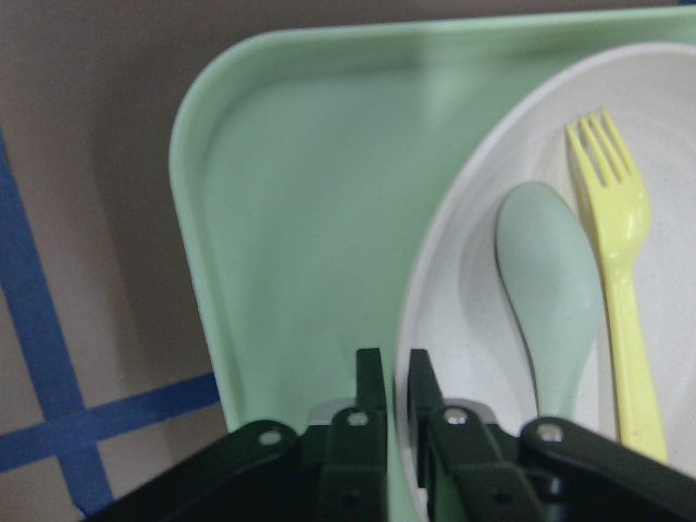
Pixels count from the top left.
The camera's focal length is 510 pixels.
In which lateral direction, left or right, does the plate at (458, 315) sit relative to the gripper? Answer in a sentence.
Answer: In the photo, the plate at (458, 315) is found to the right of the gripper.
Along the line the hand is pointing, how far ahead of the fingertips does the plate at (458, 315) lie? Answer in a sentence.
Answer: The axial distance from the jaws to the plate at (458, 315) is 0.7 inches.
